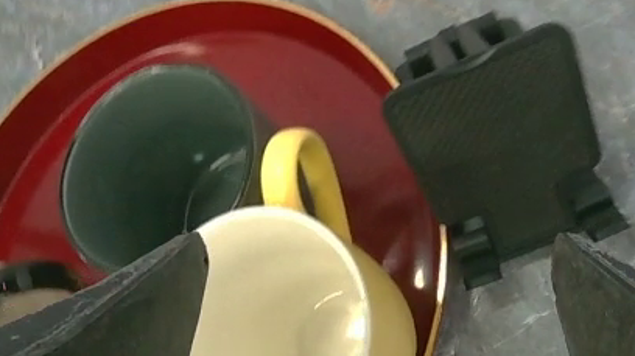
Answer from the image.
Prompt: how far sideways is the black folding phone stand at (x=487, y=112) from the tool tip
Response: Should be 1.5in to the right.

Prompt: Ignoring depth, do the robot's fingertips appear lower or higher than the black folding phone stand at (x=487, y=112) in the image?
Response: The robot's fingertips are lower in the image.

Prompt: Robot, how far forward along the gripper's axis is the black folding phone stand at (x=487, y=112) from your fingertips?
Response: The black folding phone stand at (x=487, y=112): 2.8in.

